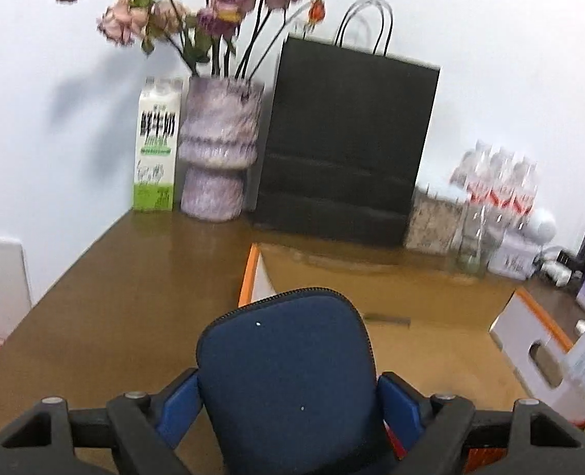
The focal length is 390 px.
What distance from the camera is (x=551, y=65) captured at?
0.649 m

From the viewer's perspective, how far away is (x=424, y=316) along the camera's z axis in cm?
45.6

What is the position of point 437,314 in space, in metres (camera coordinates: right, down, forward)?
(0.183, 0.093, 0.453)

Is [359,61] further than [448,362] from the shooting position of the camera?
Yes

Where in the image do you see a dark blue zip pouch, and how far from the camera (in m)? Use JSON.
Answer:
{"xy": [285, 350], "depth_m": 0.123}

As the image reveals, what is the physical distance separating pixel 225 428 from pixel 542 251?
0.908 m

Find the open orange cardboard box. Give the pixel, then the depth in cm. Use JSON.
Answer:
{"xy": [250, 272], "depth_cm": 34.0}

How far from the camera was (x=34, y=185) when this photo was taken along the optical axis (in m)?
0.746

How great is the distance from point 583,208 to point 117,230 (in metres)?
1.028

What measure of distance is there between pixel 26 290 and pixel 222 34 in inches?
31.75

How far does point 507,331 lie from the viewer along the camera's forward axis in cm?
41.0

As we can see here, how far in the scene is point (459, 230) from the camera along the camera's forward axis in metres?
0.677

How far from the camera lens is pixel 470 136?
2.358 ft

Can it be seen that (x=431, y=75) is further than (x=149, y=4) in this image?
Yes

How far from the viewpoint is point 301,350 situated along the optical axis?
123 mm

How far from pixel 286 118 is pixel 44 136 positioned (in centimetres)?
54.7

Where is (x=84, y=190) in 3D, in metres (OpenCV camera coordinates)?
(-0.453, -0.114, 0.755)

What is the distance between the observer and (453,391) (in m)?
0.336

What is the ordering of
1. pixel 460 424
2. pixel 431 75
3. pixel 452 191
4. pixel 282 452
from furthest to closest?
pixel 452 191 > pixel 431 75 > pixel 282 452 > pixel 460 424
